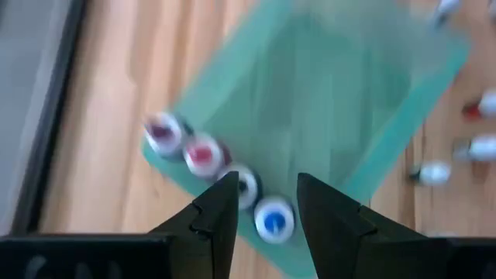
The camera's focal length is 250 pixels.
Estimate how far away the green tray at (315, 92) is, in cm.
29.2
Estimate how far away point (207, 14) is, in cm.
32.3
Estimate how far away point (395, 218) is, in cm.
25.8
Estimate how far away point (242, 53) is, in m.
0.31
